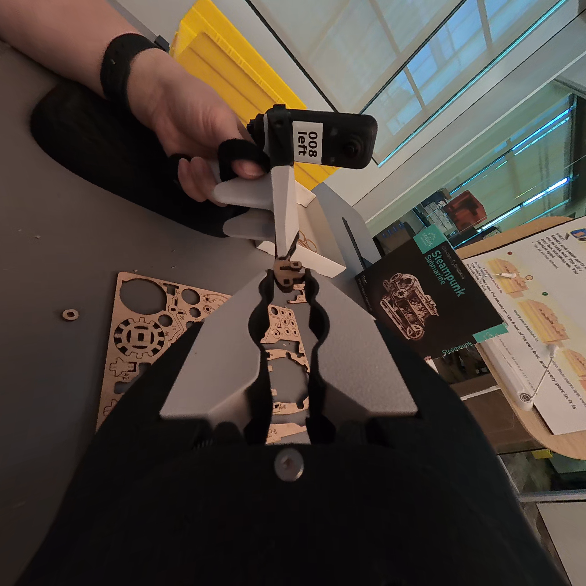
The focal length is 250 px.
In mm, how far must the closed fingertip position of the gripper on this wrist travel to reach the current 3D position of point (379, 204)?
3610

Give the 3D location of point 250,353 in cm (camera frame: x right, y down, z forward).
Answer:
(-1.4, 2.0, 8.0)

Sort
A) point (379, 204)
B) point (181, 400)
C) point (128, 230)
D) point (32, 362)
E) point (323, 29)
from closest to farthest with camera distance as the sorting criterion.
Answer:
point (181, 400) < point (32, 362) < point (128, 230) < point (323, 29) < point (379, 204)

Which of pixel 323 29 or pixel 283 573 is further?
pixel 323 29

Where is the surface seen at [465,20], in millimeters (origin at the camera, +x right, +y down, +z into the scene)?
(1580, -2494, 2251)

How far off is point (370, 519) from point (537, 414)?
0.444m

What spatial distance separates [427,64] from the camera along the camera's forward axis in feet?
8.109

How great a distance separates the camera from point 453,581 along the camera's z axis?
0.122 feet

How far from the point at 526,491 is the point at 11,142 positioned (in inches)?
184.31

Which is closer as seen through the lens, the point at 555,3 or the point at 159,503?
the point at 159,503

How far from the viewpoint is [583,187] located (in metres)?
4.028

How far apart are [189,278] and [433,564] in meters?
0.221

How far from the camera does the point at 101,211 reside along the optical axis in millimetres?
193

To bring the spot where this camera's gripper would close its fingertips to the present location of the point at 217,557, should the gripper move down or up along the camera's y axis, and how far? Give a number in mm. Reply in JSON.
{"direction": "down", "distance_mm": 55}

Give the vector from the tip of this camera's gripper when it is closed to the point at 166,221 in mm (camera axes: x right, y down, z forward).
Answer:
(-119, -55, 81)

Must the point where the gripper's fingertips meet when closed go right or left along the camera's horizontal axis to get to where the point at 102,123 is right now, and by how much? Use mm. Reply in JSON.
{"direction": "left", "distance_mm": 166}

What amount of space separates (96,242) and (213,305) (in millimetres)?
96

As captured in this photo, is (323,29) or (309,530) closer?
(309,530)

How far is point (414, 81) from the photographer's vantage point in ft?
8.457

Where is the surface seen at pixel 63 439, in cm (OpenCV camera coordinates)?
(-11.1, 7.1, 11.9)

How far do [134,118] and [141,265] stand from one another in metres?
0.168

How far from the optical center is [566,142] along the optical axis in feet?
11.480

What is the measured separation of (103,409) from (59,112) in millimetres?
226

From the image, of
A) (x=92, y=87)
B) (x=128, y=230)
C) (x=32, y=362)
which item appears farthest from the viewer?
(x=92, y=87)

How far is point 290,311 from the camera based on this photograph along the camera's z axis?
0.295 meters

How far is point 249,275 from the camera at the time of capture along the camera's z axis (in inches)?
11.04

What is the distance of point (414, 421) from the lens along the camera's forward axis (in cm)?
6.2
